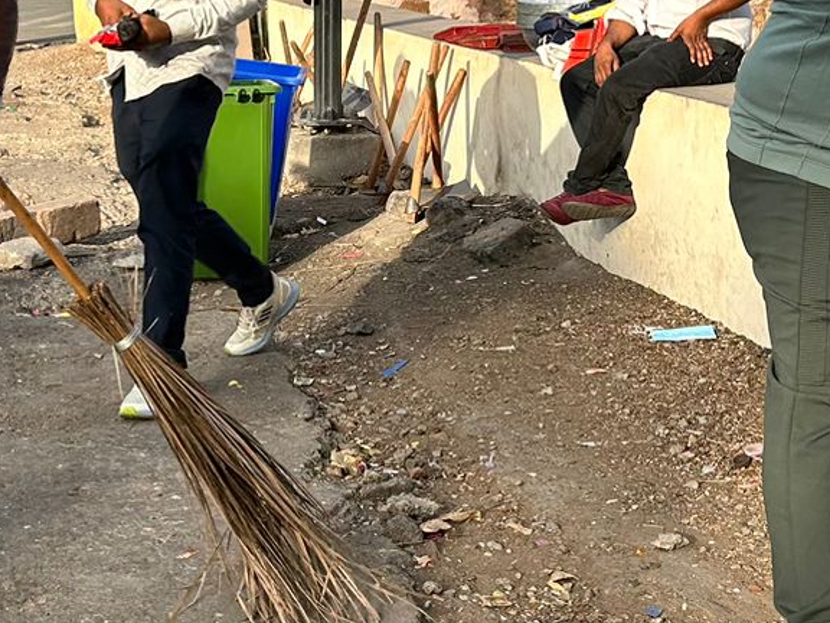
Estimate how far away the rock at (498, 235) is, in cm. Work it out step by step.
Edge pixels: (464, 251), (533, 225)
Real size ≈ 27.2 cm
Size in pixels = √((533 - 464)² + (251 - 225)²) = 74 px
Focal length ≈ 1680 px
Distance = focal length × real size / size in pixels = 1680 × 27.2 / 74 = 617.5 cm
